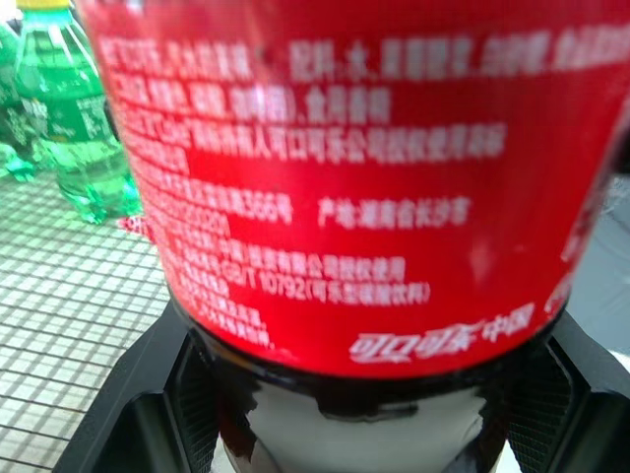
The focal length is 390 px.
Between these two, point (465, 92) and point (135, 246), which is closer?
point (465, 92)

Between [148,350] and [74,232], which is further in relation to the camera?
[74,232]

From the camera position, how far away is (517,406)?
2.86 inches

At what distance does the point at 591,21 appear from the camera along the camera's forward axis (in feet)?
0.114

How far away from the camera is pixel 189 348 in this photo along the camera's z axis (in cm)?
6.7

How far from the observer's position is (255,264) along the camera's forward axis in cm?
4.9

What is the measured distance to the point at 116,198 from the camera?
297 millimetres

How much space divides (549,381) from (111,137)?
0.285 metres

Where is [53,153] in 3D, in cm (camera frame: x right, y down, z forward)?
(-17.8, -5.8, 26.3)

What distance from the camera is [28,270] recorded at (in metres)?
0.261

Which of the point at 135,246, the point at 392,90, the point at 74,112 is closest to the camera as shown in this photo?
the point at 392,90

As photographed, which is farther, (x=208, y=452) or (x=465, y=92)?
(x=208, y=452)

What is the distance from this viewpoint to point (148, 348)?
66mm

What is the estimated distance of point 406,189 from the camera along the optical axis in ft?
0.133

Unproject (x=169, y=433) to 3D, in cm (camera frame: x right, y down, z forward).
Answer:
(-2.4, 3.2, 6.3)

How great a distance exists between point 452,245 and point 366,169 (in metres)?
0.014

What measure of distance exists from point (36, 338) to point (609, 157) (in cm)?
27.0

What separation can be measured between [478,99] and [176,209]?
38 millimetres

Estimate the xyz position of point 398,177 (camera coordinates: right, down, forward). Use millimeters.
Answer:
(9, -6, 40)

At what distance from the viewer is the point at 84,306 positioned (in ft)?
0.788

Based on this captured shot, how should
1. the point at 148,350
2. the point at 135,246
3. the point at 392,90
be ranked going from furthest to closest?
the point at 135,246
the point at 148,350
the point at 392,90

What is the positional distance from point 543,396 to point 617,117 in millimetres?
47

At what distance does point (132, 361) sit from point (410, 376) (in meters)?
0.045
